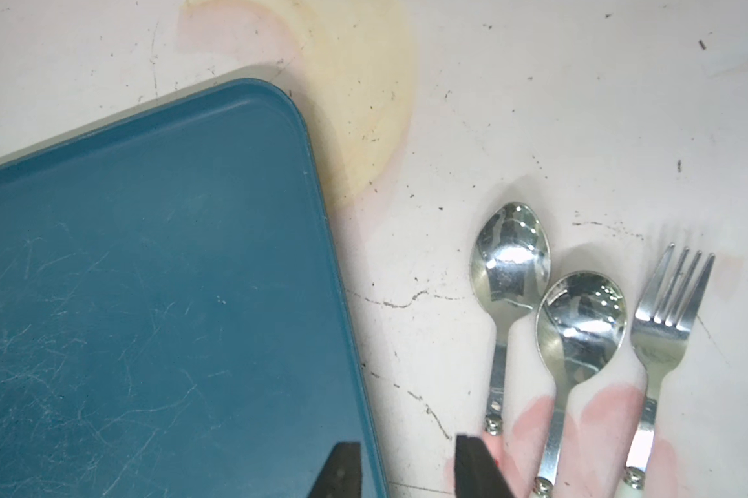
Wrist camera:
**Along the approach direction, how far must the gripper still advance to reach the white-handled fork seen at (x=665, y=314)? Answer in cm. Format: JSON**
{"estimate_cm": 9.7}

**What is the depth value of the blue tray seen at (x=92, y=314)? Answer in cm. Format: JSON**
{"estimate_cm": 24.7}

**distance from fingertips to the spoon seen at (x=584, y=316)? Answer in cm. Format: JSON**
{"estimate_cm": 11.4}

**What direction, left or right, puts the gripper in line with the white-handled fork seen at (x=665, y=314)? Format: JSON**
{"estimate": "right"}

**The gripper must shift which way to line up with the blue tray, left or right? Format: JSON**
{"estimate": "left"}

